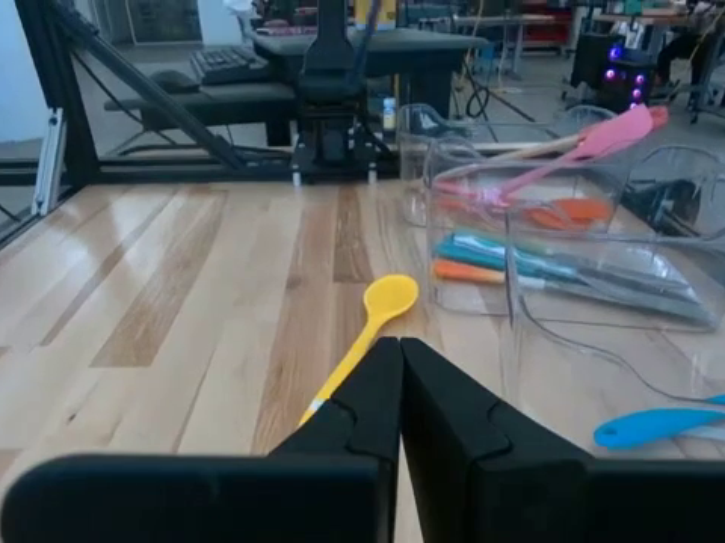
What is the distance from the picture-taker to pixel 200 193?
0.668 meters

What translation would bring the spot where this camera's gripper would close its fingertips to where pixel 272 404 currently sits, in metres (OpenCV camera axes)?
(-0.068, 0.069, 0.215)

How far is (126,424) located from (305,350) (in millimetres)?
130

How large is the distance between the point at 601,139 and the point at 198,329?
1.432 feet

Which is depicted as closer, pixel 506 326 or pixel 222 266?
pixel 506 326

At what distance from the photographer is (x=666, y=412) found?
303 mm

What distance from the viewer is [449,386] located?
0.080 m

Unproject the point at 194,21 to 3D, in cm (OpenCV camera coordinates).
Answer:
(-164.3, -243.6, 475.3)

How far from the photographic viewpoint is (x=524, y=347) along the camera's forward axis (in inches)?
14.80

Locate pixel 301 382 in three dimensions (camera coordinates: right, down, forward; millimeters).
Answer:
(-43, 77, 343)

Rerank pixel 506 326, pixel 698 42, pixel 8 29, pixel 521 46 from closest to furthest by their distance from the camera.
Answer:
1. pixel 506 326
2. pixel 8 29
3. pixel 698 42
4. pixel 521 46

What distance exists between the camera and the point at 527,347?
1.234 ft

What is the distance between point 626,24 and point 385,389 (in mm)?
5493

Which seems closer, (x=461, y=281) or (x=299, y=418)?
(x=299, y=418)

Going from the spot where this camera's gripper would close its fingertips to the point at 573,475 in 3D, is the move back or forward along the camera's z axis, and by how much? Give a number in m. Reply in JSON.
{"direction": "back", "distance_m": 0.071}

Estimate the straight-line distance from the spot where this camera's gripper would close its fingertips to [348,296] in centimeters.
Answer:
33.0

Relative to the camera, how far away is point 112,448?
293 millimetres

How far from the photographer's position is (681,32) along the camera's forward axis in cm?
433.7

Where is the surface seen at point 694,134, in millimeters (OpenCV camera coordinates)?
(2677, -1104, 4002)

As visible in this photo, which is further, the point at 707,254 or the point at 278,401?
the point at 707,254

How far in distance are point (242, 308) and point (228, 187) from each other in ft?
1.029

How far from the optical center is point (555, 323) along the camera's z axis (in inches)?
15.85

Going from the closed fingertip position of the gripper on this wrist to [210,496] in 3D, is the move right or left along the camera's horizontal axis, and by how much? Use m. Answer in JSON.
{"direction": "left", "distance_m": 0.019}

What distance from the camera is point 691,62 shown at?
4444 millimetres

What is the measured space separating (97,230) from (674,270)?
0.616m

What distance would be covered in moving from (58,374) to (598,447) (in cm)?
36.6

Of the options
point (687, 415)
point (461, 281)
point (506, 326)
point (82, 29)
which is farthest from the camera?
point (82, 29)
